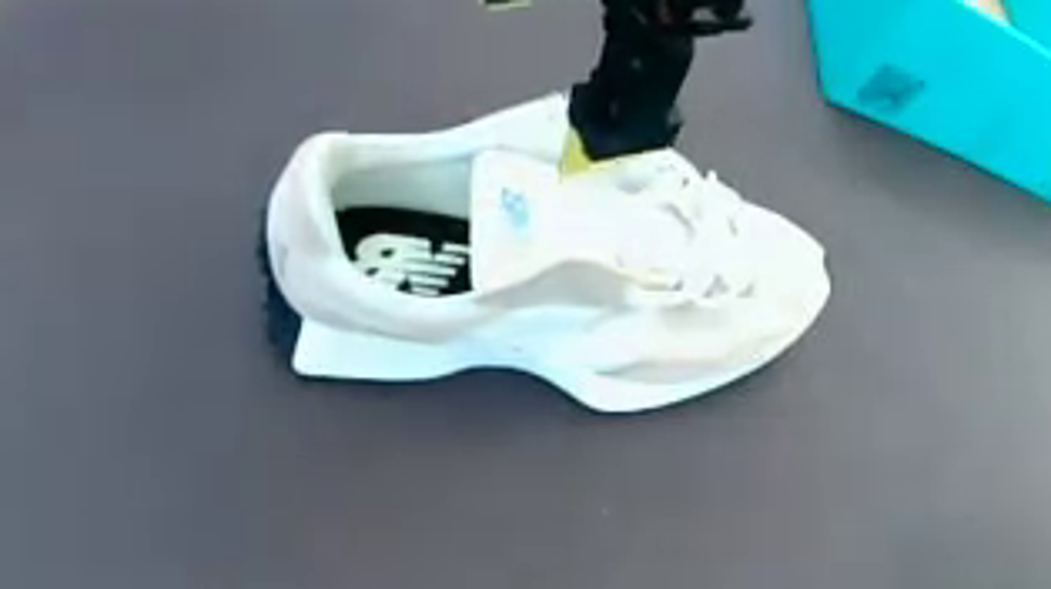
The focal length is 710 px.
Question: Suppose the white logo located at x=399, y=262 is pushed on its left side, camera view. Does it slide toward the white shoe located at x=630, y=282?
A: no
B: yes
Answer: B

Question: Using pixel coordinates with the origin at the top-left corner, does the white logo have a larger x value than the white shoe?
A: no
B: yes
Answer: A

